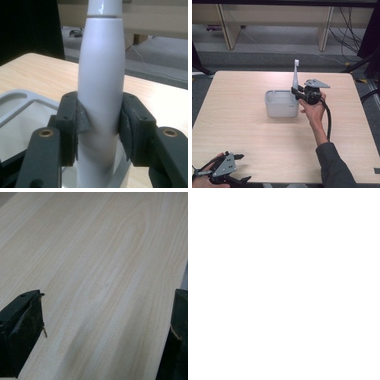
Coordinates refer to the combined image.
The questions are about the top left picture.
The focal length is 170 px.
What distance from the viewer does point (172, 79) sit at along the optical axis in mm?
1499

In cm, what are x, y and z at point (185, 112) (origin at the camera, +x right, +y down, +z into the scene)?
(15.5, 3.1, 30.0)

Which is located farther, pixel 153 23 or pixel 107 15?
pixel 153 23

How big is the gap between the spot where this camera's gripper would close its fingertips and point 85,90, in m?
0.026

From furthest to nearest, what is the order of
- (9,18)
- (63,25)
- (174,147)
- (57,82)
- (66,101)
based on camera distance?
(63,25)
(9,18)
(57,82)
(66,101)
(174,147)

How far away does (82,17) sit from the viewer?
1.657 m

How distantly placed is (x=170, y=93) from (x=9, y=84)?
0.367 metres

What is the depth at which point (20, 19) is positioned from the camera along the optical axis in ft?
3.269

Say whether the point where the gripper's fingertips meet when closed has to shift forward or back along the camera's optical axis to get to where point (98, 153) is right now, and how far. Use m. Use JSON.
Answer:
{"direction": "back", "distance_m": 0.021}

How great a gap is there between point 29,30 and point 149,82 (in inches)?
37.67

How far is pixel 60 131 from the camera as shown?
72 mm

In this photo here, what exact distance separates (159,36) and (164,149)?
1.534 meters

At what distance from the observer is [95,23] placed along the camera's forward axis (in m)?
0.083

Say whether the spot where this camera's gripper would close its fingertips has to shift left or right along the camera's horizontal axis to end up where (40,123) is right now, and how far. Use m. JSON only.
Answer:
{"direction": "left", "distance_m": 0.066}

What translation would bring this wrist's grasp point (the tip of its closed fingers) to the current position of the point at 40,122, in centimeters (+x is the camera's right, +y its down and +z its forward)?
(-6.6, 2.8, 9.0)

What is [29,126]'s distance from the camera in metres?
0.210

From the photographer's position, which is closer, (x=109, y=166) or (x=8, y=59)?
(x=109, y=166)

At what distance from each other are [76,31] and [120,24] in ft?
8.453

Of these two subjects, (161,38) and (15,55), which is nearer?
(15,55)

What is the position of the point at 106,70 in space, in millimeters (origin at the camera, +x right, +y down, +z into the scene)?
(6, -11, 84)

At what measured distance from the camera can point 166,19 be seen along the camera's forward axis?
132.7 centimetres

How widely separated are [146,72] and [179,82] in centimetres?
28.5

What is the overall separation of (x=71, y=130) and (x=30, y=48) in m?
1.170

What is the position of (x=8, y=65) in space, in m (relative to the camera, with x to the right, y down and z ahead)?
(-0.257, -0.086, 0.496)

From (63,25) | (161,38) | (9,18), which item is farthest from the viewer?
(161,38)

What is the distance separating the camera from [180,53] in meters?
1.870

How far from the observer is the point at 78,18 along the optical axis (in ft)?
5.535
